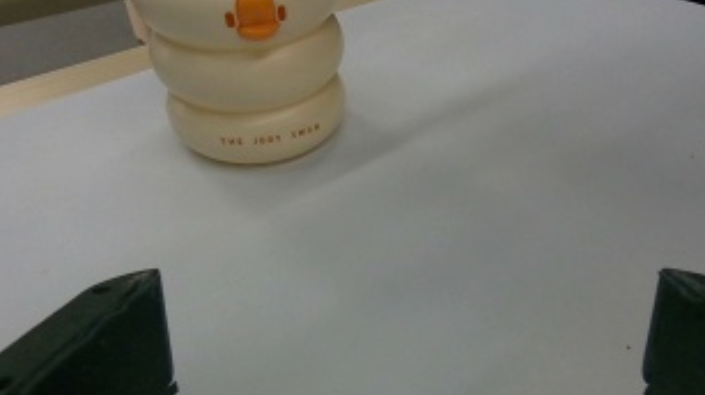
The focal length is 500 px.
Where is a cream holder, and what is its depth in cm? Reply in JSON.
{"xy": [251, 72], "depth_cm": 23.7}
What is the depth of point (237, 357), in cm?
19.8
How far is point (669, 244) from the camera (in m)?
0.241
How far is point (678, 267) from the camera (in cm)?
23.0
